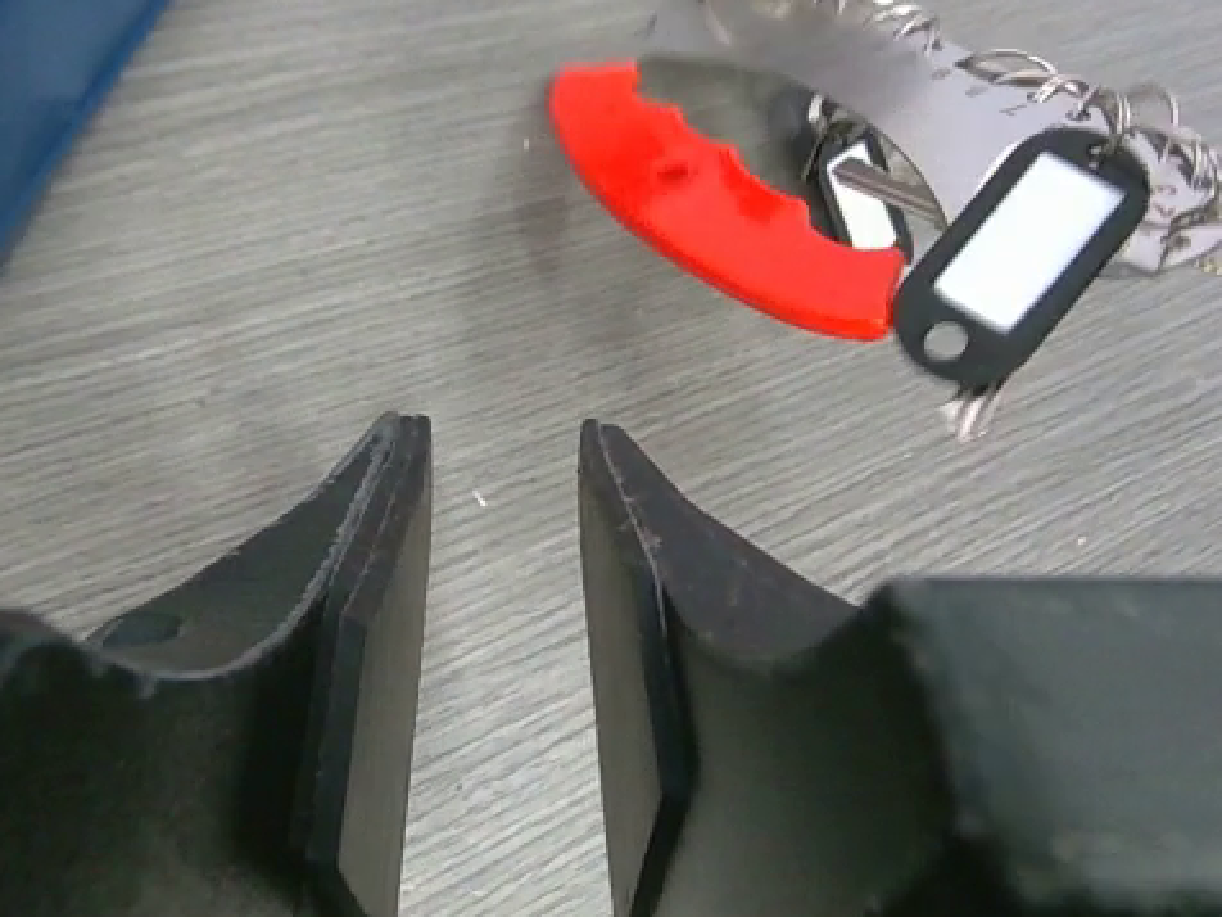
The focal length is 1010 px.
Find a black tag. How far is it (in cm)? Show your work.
Location: (1005, 273)
Edges: (963, 208), (1075, 302)
Apparent size = √((1075 - 963)² + (302 - 208)²) = 146 px
True size ≈ 2.4 cm
Depth = focal length × true size / apparent size = 1010 × 2.4 / 146 = 16.6 cm
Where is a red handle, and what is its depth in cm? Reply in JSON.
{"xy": [681, 188], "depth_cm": 19.7}
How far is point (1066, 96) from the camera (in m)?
0.194
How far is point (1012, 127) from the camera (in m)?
0.192
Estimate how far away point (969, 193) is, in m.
0.181
